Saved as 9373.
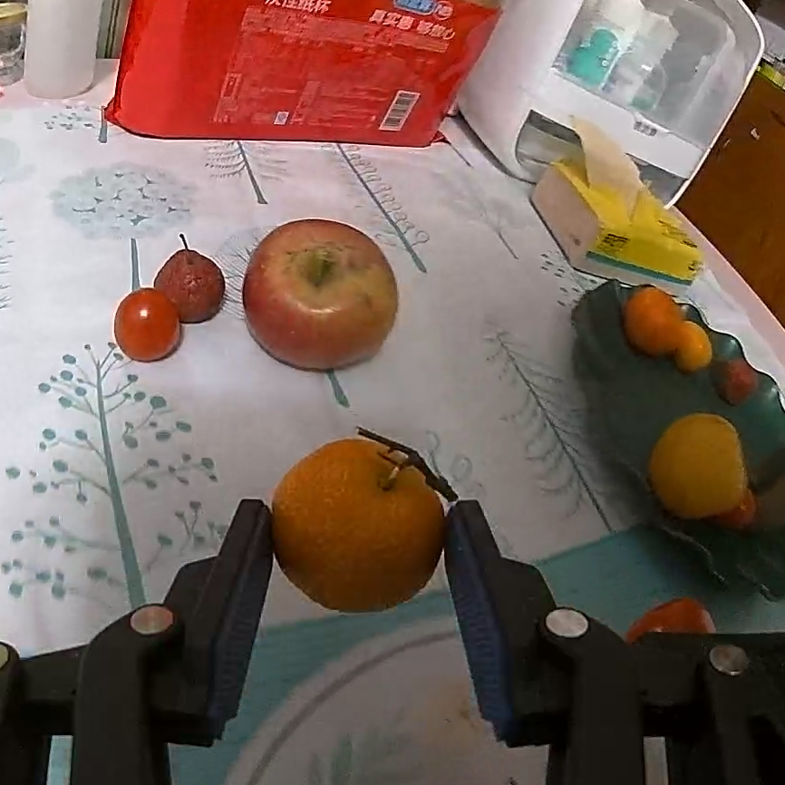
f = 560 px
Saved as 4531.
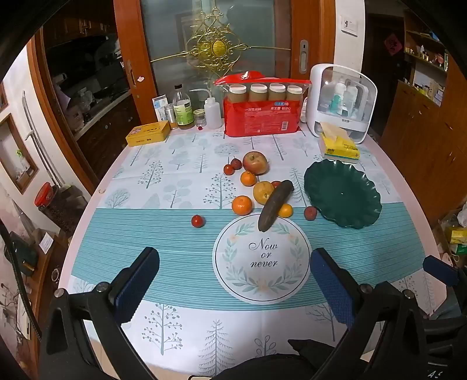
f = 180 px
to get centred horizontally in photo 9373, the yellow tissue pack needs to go left.
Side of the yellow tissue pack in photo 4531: right.
